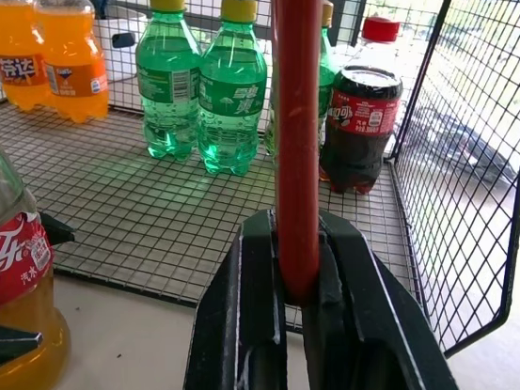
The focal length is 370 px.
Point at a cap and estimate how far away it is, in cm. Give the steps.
Position in the image: (380, 29)
Endpoints: (363, 25), (397, 34)
Span in the image = √((397 − 363)² + (34 − 25)²) = 35 px
Physical span ≈ 2.8 cm
Distance from the camera = focal length × physical span ÷ span in the image = 370 × 2.8 ÷ 35 = 29.6 cm
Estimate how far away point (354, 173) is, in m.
0.347
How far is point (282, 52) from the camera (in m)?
0.062
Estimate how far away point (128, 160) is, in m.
0.377
